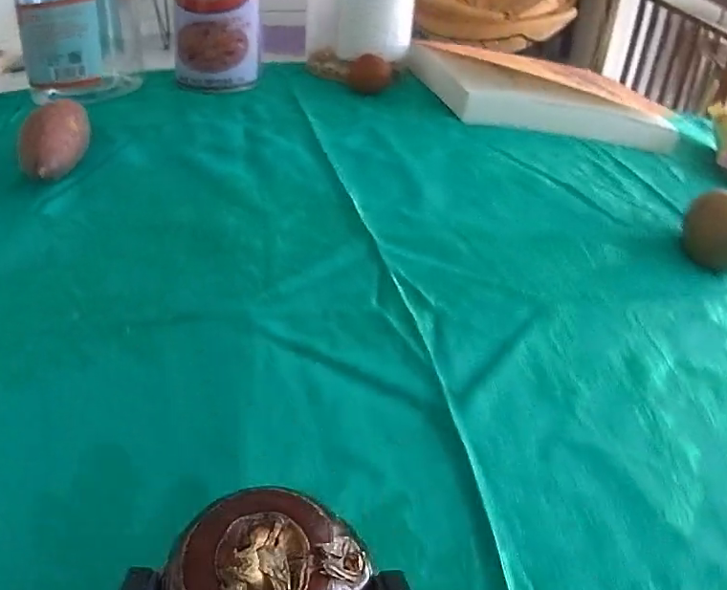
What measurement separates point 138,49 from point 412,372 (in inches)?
13.54

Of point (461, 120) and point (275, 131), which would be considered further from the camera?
point (461, 120)

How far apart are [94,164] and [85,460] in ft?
0.670

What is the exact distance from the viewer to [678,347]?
0.815ft

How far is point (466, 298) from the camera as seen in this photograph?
24.6 centimetres

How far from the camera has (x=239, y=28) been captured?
38.3 centimetres

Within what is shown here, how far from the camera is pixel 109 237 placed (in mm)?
250

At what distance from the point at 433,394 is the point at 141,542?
0.354 feet

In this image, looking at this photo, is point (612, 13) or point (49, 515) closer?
point (49, 515)

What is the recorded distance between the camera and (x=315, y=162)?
326 millimetres

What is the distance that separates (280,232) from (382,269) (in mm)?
49

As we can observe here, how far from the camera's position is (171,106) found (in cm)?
37.9

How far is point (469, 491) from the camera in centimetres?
17.1

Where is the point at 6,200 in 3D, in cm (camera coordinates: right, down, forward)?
(-18.4, -6.0, 27.1)

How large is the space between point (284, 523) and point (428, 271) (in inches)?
6.52

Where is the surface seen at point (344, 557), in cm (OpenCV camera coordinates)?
(-0.3, 4.9, 10.3)

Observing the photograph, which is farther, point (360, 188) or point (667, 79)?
point (667, 79)

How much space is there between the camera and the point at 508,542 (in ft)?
0.521

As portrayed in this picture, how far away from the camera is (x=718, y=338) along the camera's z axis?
0.856 feet

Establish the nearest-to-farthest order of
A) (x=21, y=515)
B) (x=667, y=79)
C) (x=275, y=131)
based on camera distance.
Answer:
(x=21, y=515), (x=275, y=131), (x=667, y=79)

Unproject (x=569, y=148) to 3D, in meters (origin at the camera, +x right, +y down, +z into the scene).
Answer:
(0.153, -0.113, 0.412)

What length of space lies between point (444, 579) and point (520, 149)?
31.3cm

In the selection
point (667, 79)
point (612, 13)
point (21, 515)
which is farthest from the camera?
point (612, 13)
